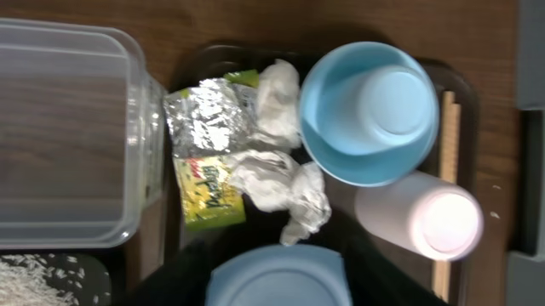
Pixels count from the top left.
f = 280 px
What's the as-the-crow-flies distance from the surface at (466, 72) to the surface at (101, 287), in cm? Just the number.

42.2

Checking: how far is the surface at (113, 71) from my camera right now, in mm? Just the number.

255

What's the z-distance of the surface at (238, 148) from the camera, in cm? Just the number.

24.5

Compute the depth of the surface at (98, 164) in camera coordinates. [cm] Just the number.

25.6

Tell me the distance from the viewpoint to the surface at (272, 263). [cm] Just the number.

26.8

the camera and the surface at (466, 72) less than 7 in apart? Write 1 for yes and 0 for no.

0

